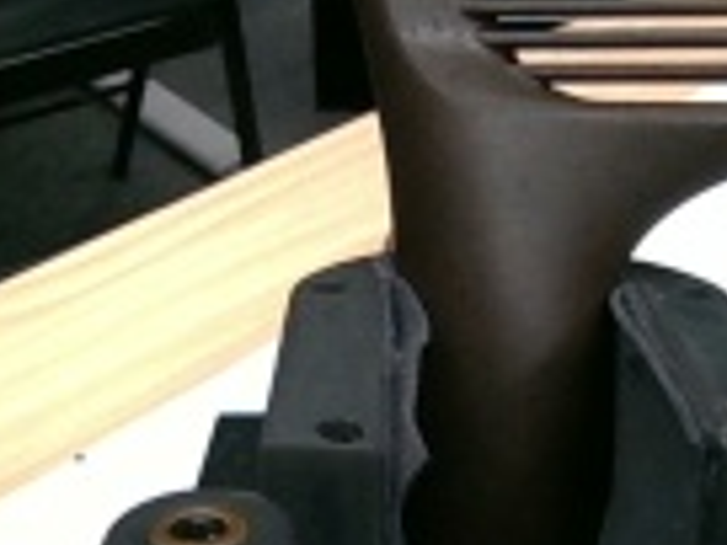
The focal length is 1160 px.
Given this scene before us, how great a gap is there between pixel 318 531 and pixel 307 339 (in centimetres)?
1.9

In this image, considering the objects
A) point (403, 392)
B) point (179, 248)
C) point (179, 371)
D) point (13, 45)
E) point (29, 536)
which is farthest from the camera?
point (13, 45)

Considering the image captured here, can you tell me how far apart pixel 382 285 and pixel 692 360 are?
0.028m

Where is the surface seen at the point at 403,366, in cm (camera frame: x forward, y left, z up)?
(9.4, -0.3, -0.8)

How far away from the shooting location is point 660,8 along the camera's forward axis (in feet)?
0.335

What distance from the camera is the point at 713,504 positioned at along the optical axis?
0.077 metres

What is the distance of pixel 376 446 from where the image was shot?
7.7 cm

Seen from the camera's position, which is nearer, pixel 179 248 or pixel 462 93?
pixel 462 93

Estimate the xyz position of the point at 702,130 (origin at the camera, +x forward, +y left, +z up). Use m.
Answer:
(0.098, -0.029, 0.012)

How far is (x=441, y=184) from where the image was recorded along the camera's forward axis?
101mm

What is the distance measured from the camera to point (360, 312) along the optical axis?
0.098m

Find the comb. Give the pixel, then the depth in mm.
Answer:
(547, 200), 99 mm

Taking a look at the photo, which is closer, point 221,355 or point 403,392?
point 403,392

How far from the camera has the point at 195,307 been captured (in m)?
0.357

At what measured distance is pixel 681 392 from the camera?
8.5 centimetres

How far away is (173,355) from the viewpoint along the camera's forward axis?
1.110 ft

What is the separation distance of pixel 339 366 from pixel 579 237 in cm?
2.5
